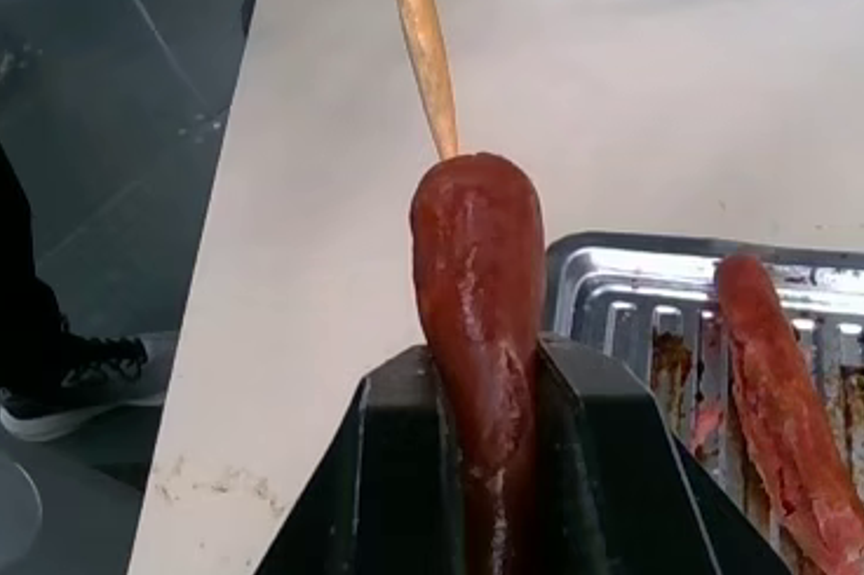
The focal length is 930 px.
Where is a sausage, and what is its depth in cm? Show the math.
Pixel: (787, 428)
Edge pixels: (746, 442), (823, 411)
Apparent span = sqrt((823 - 746)**2 + (442 - 411)**2) = 83 px
Actual span ~ 1.9 cm
Distance from the camera = focal length * actual span / apparent span = 930 * 1.9 / 83 = 21.3 cm
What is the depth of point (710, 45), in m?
0.359
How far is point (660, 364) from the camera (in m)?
0.252
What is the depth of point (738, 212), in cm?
30.0
